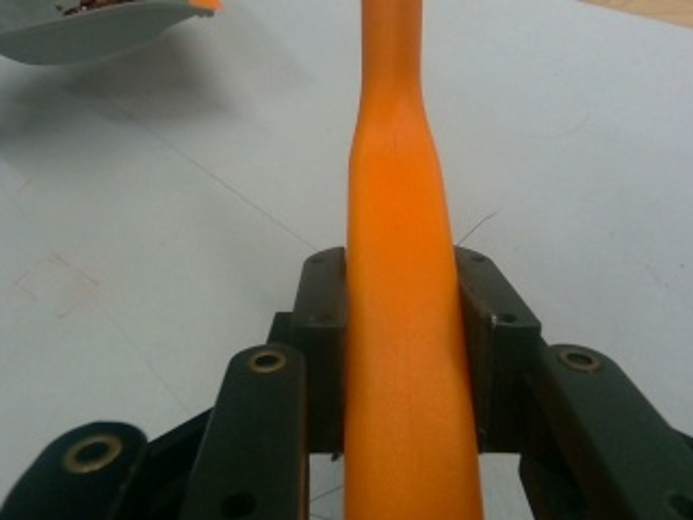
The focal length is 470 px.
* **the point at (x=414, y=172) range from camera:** 10.8 centimeters
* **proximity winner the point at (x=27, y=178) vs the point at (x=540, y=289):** the point at (x=540, y=289)
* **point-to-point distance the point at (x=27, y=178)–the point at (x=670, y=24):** 44.2 centimeters
